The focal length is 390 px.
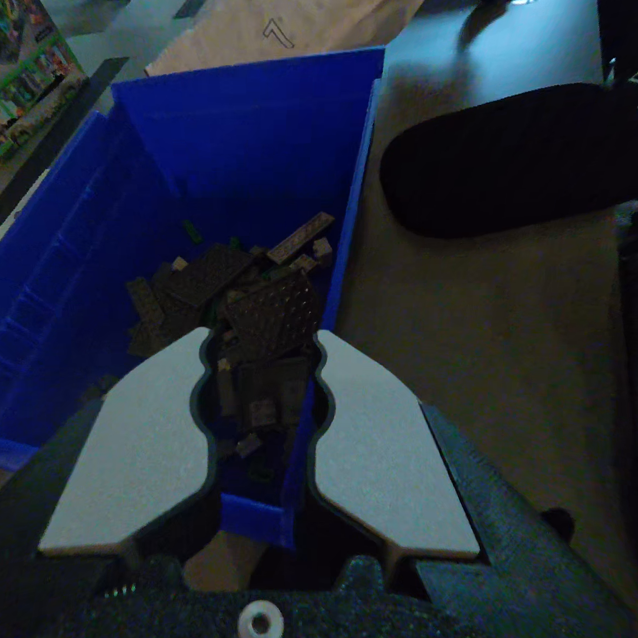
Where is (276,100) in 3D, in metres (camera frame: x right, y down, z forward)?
(-0.036, -0.156, 0.300)

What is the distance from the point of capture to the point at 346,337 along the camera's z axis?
0.910ft

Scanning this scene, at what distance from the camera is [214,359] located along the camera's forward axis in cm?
12.1

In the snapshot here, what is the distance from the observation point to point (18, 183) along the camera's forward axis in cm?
44.8

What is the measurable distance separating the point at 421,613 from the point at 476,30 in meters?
0.559

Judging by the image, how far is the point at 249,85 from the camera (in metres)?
0.295

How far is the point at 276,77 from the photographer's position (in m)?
0.290

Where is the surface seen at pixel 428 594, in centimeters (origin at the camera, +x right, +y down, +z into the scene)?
(1.6, 4.1, 5.5)

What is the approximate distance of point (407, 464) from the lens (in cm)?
7.8

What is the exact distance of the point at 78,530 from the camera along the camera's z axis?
0.055 metres

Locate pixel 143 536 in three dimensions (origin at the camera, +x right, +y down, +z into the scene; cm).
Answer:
(-2.9, 3.6, 5.6)

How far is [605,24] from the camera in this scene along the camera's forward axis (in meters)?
0.912

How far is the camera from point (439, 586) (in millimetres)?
56

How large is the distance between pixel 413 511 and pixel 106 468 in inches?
2.28
